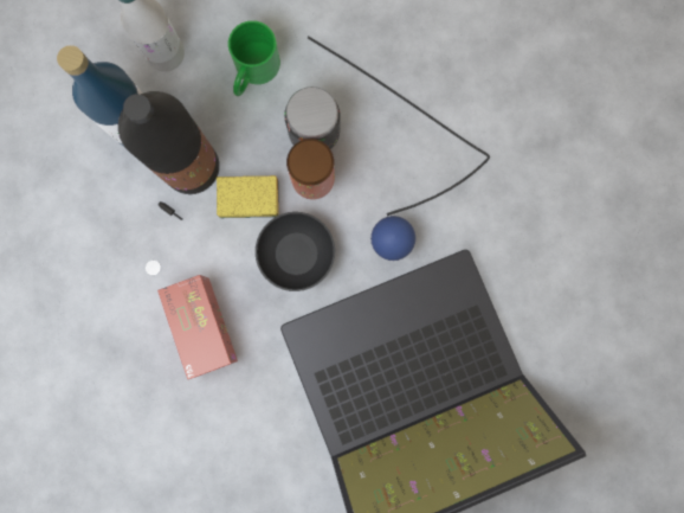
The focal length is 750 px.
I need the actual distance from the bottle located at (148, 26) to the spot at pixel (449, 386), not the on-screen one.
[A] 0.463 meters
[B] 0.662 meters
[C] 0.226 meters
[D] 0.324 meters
[B] 0.662 meters
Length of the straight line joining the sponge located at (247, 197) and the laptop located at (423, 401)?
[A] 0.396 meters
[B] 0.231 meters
[A] 0.396 meters
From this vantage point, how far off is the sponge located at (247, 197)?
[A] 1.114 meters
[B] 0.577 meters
[A] 1.114 meters
